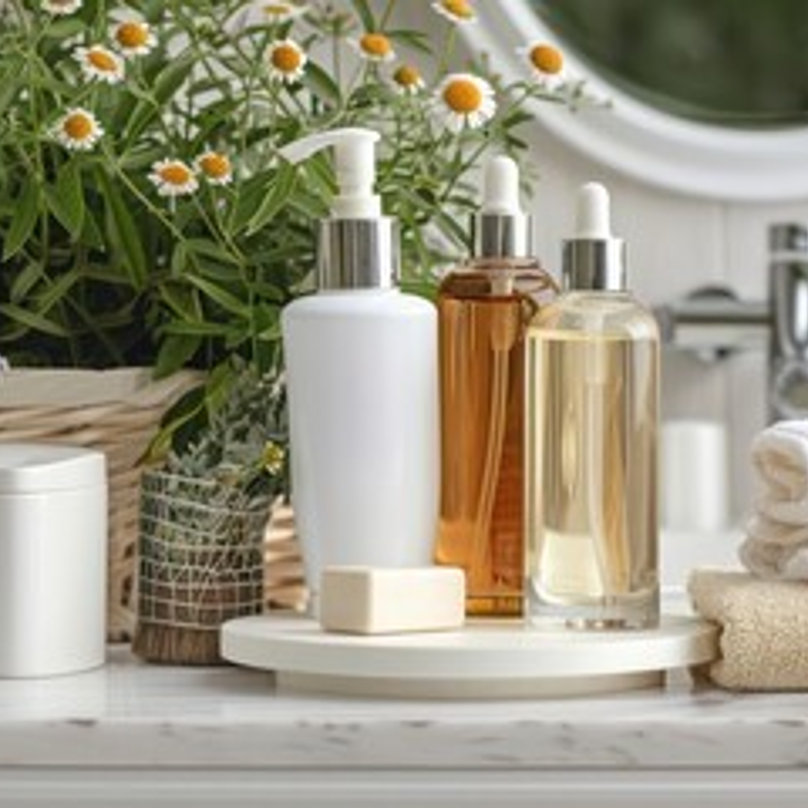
1. does the white pump bottle at (361, 385) exceed 4.5 metres in distance from the camera
(yes/no)
No
2. Please compute the straight-line distance between point (52, 301) and the white pump bottle at (361, 385). Give it in m. A rough figure will do.
0.2 metres
3. Is the amber glass pump bottle at (486, 395) at less than 3.3 metres from the camera? (yes/no)
Yes
4. What's the range from the camera to the white round tray at (466, 658)? Give it in m. A rough figure will do.
1.8 metres
5. Find the distance between point (163, 584) and the camera. Give it in m. A rough figure will do.
2.0 metres
6. Can you tell how far point (52, 301) is from the camera? Give it in m. A rough figure will do.
2.0 metres
